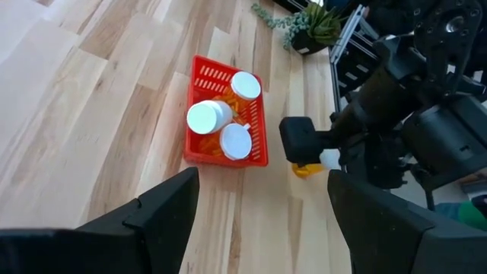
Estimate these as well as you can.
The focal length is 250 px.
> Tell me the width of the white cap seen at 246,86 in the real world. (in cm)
4.6 centimeters
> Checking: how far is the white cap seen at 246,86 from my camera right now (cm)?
35.4 centimeters
